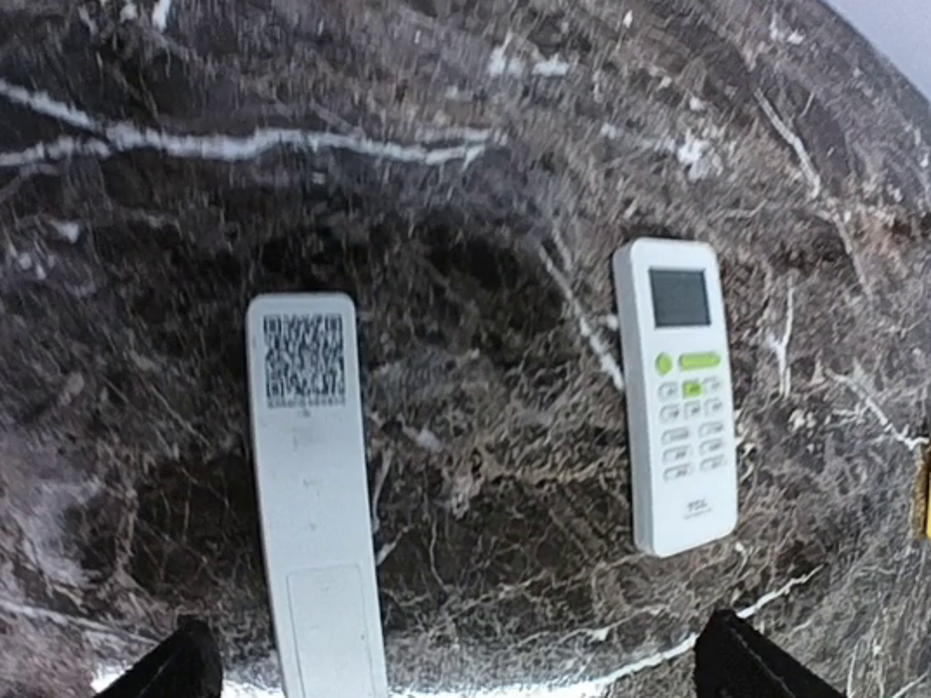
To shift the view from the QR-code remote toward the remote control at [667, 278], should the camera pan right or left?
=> Right
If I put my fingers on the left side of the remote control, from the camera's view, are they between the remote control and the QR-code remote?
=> Yes
